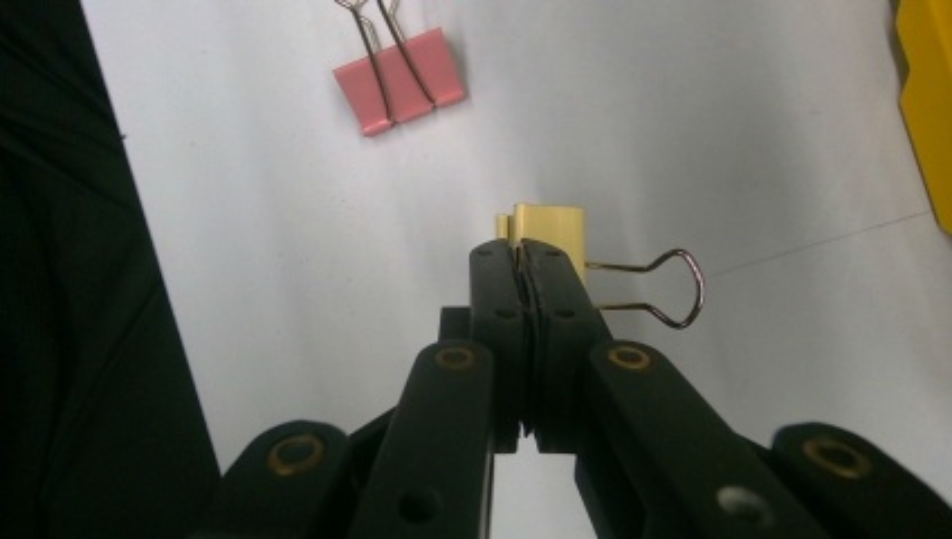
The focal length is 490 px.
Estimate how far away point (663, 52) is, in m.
0.182
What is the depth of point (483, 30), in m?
0.188
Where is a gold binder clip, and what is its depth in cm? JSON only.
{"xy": [544, 223], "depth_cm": 14.1}
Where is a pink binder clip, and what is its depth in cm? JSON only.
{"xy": [400, 81], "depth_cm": 17.7}
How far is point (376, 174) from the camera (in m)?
0.194
